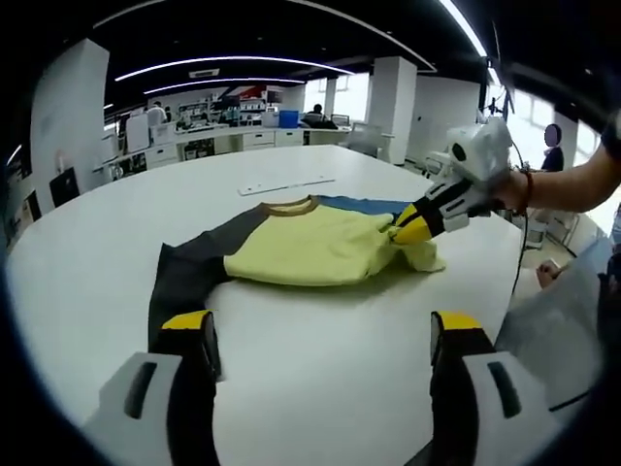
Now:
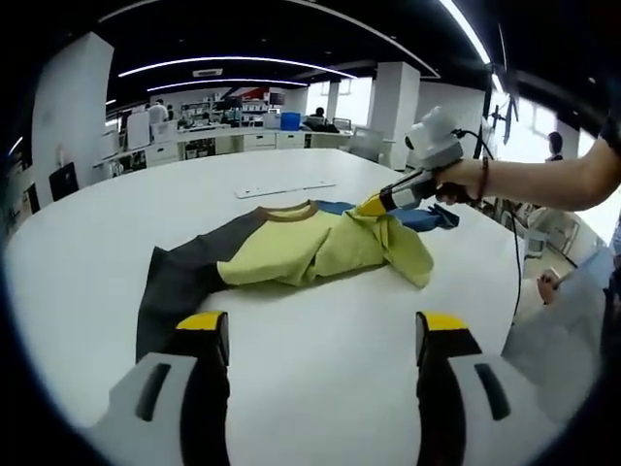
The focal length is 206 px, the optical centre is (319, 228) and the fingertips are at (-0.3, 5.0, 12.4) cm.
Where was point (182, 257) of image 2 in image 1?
[190, 252]
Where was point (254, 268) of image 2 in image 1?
[259, 261]
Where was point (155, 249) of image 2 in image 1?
[163, 246]
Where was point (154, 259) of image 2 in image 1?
[163, 255]
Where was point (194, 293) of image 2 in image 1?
[202, 285]
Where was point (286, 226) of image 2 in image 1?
[289, 220]
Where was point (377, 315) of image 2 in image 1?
[384, 306]
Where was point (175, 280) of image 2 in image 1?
[183, 273]
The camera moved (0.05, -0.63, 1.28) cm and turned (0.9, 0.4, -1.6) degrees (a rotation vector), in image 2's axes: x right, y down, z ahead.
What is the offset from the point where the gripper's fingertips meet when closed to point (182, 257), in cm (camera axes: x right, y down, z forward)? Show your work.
Same point in image 1: (190, 252)
Lens distortion: too large to triangulate
Depth by eye ~ 25.7 cm
Right of the camera ~ -20.5 cm
Down from the camera ~ 4.4 cm
From the fingertips = (right, down, depth) - fingertips = (-20.5, 4.4, 25.7) - (-0.3, 5.0, 12.4) = (-20.2, -0.6, 13.3) cm
Between the fingers? no
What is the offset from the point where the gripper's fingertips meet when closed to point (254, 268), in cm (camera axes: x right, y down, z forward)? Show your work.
Same point in image 1: (259, 261)
Lens distortion: small
Without the rotation = (259, 261) rotated by (-0.9, -0.4, 1.6) degrees = (256, 263)
Shift in y = 263 - 268 = -5 px, too small to triangulate
Depth by eye ~ 23.6 cm
Right of the camera ~ -7.8 cm
Down from the camera ~ 4.8 cm
From the fingertips = (right, down, depth) - fingertips = (-7.8, 4.8, 23.6) - (-0.3, 5.0, 12.4) = (-7.5, -0.2, 11.2) cm
Between the fingers? no
